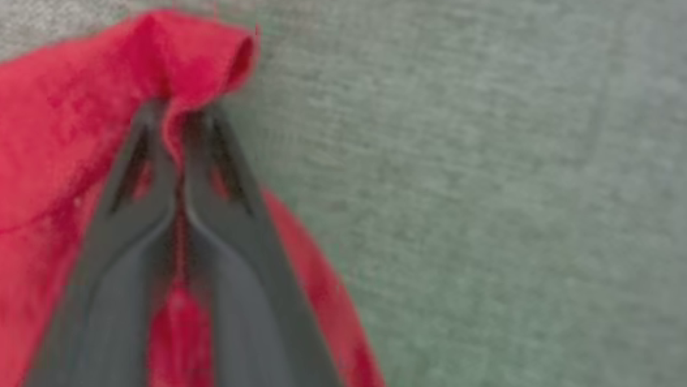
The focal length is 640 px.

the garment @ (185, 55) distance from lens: 9 centimeters.
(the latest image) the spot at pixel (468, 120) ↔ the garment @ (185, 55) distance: 4 centimeters.
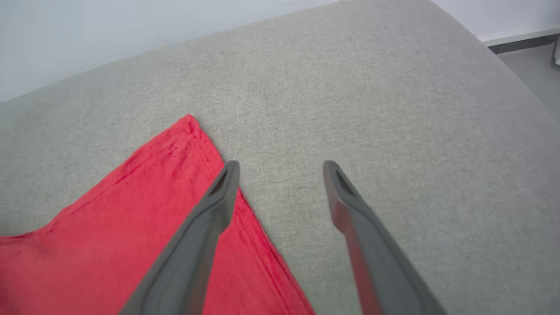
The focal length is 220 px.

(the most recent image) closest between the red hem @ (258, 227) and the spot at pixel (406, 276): The spot at pixel (406, 276).
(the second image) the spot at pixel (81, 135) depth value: 29 centimeters.
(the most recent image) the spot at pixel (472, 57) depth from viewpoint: 24 centimeters.
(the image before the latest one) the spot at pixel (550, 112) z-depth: 10 centimeters.
